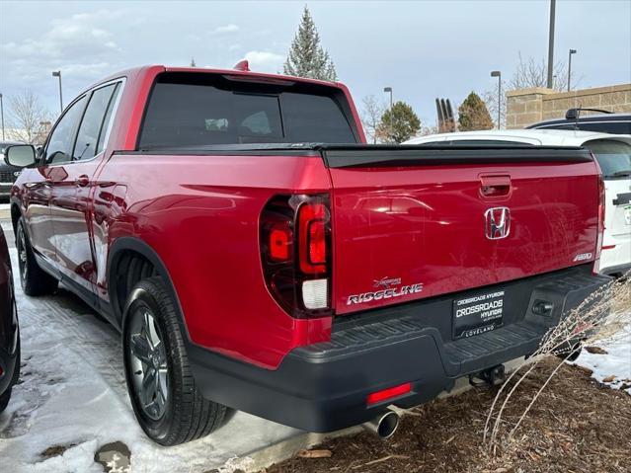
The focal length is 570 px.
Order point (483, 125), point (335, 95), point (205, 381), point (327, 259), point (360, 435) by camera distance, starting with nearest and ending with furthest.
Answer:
point (327, 259) → point (205, 381) → point (360, 435) → point (335, 95) → point (483, 125)

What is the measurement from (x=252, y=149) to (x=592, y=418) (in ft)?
8.15

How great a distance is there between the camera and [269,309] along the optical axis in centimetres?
208

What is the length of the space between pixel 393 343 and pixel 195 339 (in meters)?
0.86

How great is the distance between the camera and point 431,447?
2890 millimetres

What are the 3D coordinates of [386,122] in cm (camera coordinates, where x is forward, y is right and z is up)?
(4282, 532, 850)

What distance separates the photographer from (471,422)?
3172 millimetres

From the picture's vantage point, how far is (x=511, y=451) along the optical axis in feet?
9.36

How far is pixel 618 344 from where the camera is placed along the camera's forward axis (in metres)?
4.38

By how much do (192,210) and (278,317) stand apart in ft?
2.11

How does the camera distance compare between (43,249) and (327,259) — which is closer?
(327,259)

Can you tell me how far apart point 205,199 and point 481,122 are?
106 ft

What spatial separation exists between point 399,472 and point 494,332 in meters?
0.80

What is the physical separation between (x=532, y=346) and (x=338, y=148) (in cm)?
141

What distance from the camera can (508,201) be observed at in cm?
259

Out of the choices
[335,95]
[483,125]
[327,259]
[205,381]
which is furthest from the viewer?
[483,125]

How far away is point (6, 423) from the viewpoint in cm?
315

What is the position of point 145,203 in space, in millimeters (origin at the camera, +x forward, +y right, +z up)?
(2753, -818, 157)

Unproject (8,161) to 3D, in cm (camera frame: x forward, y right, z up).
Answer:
(495, -266, 65)

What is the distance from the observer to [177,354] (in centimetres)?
255

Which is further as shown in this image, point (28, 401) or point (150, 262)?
point (28, 401)

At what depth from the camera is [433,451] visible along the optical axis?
2.86m

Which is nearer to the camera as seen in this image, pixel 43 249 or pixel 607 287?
pixel 607 287
